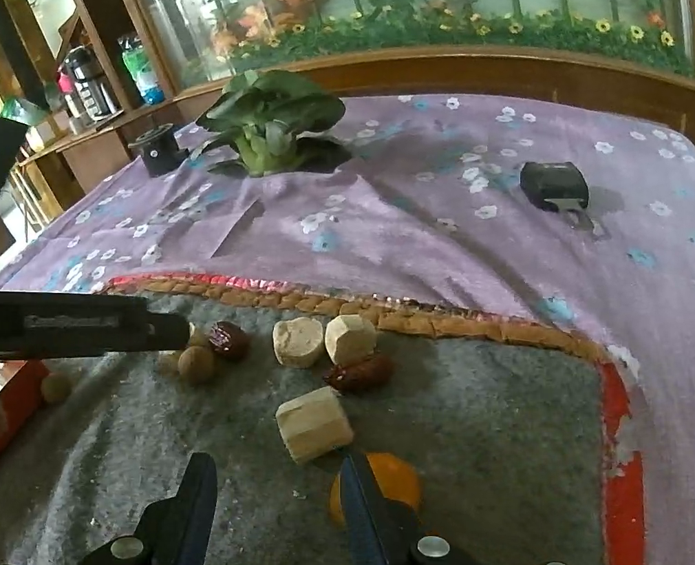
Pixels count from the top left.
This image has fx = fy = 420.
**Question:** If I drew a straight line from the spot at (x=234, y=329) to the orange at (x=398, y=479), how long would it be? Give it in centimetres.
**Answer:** 13.0

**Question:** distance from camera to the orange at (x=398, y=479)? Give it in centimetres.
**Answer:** 13.8

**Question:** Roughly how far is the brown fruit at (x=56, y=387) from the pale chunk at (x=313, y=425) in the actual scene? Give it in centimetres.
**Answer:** 18.2

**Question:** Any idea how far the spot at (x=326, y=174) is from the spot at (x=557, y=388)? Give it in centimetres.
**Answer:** 28.3

